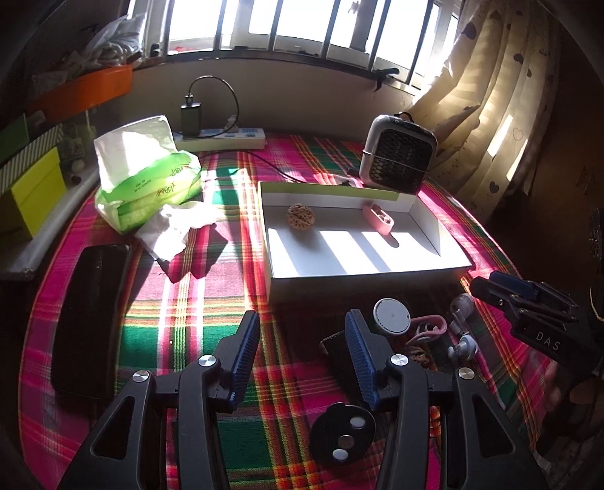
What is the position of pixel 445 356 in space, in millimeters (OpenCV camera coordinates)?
(141, 98, 182)

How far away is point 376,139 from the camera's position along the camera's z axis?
32.0 centimetres

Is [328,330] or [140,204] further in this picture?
[140,204]

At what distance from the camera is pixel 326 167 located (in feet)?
1.366

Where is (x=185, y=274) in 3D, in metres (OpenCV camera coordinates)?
(-0.109, 0.017, 0.199)

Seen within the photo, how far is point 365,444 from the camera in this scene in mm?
107

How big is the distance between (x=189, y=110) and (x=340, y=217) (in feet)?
1.163

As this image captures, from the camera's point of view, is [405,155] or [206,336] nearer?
[206,336]

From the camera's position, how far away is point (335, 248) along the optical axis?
25.5cm

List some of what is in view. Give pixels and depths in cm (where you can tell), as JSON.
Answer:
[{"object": "black case", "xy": [88, 316]}, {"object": "white open box", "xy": [449, 264]}, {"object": "brown walnut", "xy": [300, 215], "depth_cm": 25.0}, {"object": "pink ring", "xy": [426, 328]}, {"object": "round white-lidded jar", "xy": [391, 316], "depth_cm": 16.9}, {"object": "pink clip", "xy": [378, 219], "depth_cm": 28.5}]

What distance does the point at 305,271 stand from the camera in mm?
225

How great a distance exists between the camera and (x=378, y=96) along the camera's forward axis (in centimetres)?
53.1

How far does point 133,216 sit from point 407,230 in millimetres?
354

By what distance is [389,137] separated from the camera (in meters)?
0.310

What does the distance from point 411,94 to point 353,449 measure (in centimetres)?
81.7

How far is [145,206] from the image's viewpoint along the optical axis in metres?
0.215

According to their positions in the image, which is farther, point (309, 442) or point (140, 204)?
point (140, 204)

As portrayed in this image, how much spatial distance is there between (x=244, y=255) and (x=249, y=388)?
128 millimetres
